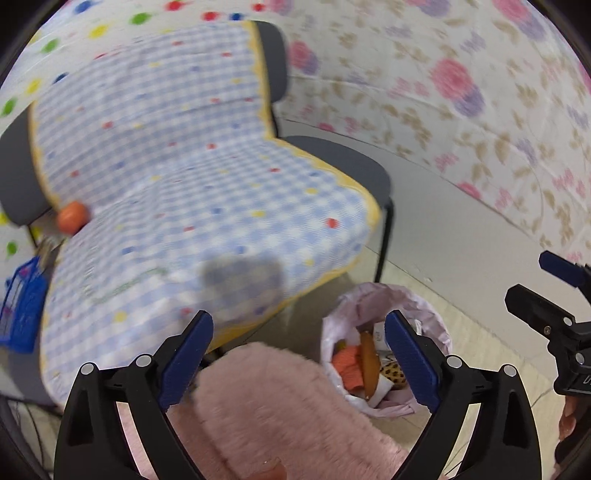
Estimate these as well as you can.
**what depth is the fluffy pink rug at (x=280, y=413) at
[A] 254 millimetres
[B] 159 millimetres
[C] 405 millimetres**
B

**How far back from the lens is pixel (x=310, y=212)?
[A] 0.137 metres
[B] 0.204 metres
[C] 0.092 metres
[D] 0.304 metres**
D

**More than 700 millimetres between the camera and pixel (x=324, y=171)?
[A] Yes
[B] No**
B

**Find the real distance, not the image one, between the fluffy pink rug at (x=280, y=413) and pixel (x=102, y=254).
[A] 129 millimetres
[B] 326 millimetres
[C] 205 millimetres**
B

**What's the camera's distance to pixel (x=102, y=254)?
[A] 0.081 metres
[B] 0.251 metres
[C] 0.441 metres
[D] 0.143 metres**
B

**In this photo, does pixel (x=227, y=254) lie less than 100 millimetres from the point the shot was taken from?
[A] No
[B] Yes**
A

